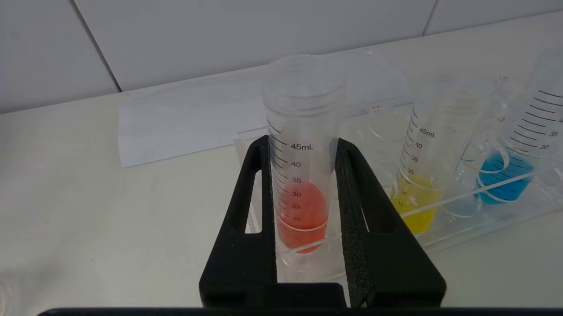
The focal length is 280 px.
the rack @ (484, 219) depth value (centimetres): 22
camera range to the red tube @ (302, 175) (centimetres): 12
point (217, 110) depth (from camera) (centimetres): 29
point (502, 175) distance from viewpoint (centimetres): 18
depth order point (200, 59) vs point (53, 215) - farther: point (200, 59)
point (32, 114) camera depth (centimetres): 29
